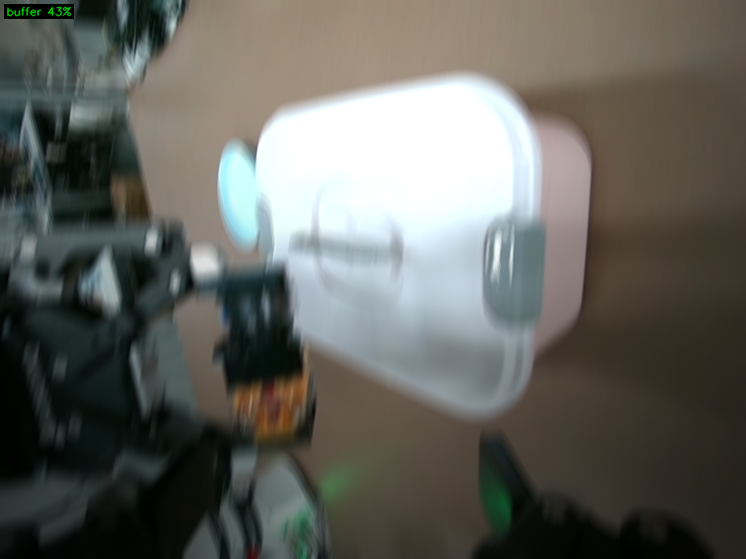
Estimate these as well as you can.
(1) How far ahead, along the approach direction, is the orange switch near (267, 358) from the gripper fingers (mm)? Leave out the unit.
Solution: 18
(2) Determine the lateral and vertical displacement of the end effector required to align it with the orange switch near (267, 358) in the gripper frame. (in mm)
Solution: left: 32, up: 28
